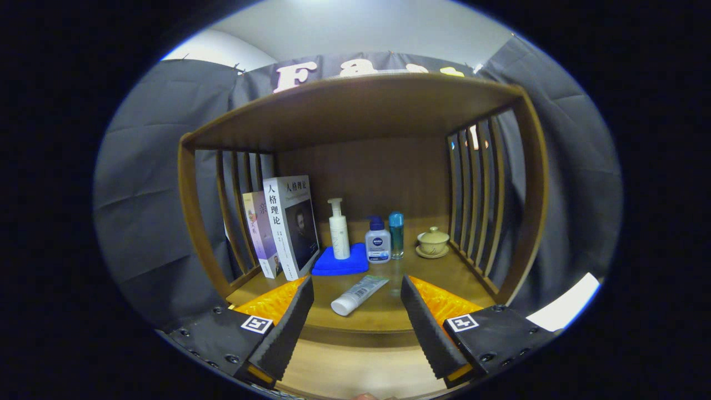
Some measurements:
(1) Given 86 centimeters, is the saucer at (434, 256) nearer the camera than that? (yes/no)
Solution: Yes.
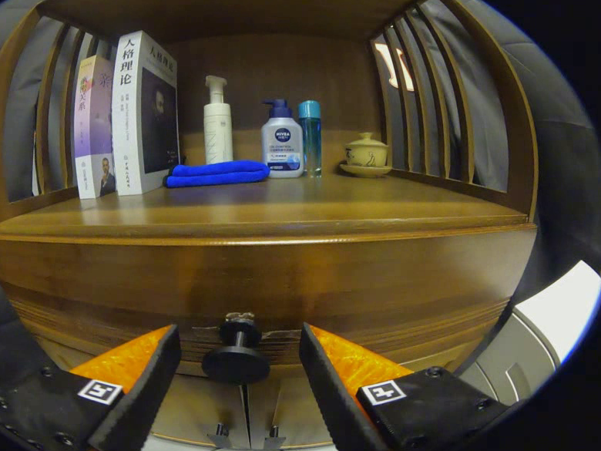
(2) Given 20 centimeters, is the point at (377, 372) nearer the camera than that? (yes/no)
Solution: Yes.
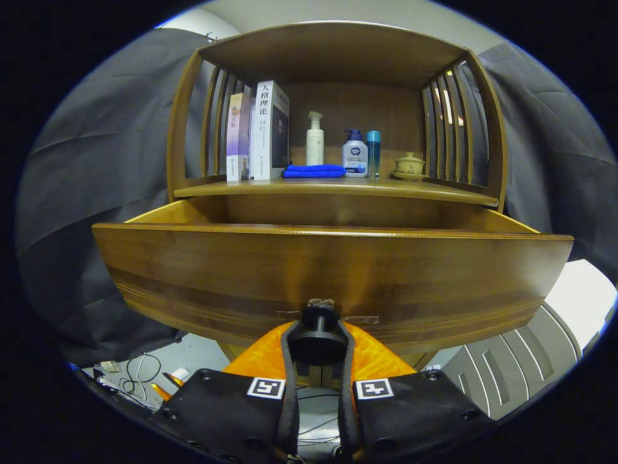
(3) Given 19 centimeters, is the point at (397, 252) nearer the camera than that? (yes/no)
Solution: Yes.
